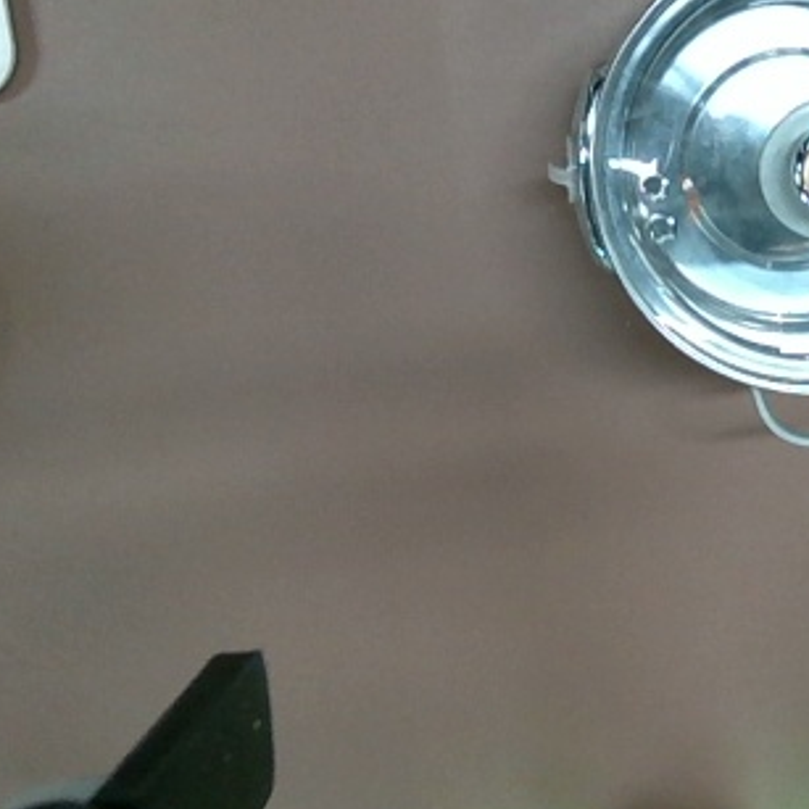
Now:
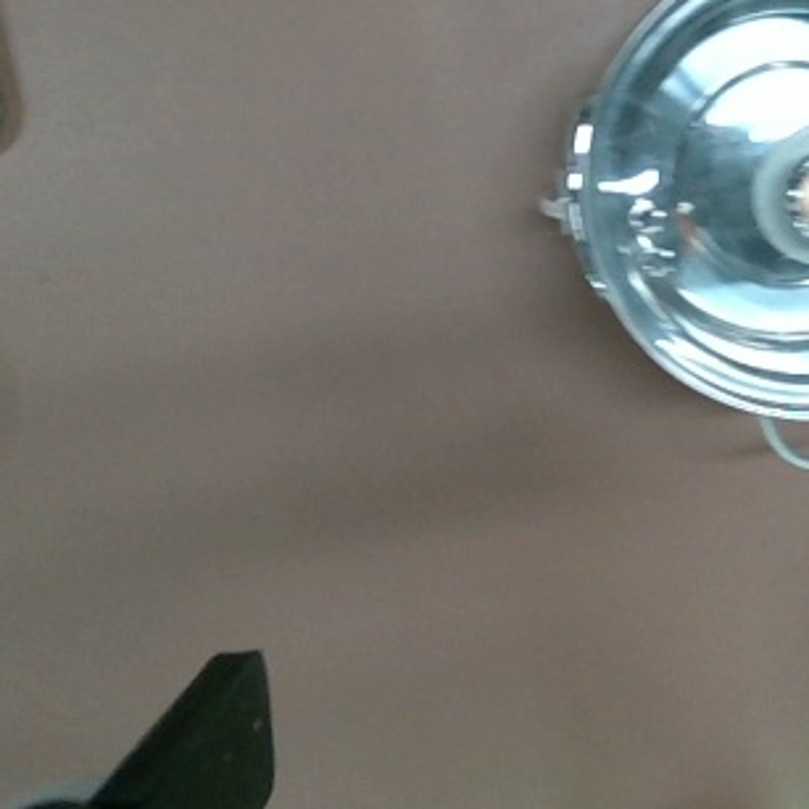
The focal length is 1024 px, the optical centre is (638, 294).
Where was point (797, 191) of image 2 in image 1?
[803, 163]
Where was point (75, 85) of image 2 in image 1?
[92, 34]
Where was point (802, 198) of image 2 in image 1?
[807, 172]
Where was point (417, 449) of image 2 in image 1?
[410, 413]
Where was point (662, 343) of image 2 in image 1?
[662, 313]
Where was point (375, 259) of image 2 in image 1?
[379, 223]
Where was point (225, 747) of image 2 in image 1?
on the gripper
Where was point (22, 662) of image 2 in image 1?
[1, 609]
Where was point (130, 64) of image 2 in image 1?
[148, 17]
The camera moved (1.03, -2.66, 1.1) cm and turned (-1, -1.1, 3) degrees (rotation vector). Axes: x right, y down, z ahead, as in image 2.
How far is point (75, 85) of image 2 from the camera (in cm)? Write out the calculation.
Same point in image 1: (92, 34)
Lens distortion: small
Without the rotation = (92, 34) rotated by (1, 1.1, -3) degrees = (102, 46)
Disparity in y = 46 − 85 = -39 px
Pixels from centre = 46 − 294 = -248 px
Depth = (focal length × move down − pixels from centre × move ahead) / disparity = (1024 × (-2.66) − (-248) × 1.1) / (-39) = (-2723.84 − (-272.8)) / (-39) = -2451.04 / (-39) = 62.8 cm
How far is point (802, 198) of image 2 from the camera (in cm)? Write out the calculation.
Same point in image 1: (807, 172)
Lens distortion: small
Without the rotation = (807, 172) rotated by (1, 1.1, -3) degrees = (821, 144)
Disparity in y = 144 − 198 = -54 px
Pixels from centre = 144 − 294 = -150 px
Depth = (focal length × move down − pixels from centre × move ahead) / disparity = (1024 × (-2.66) − (-150) × 1.1) / (-54) = (-2723.84 − (-165)) / (-54) = -2558.84 / (-54) = 47.4 cm
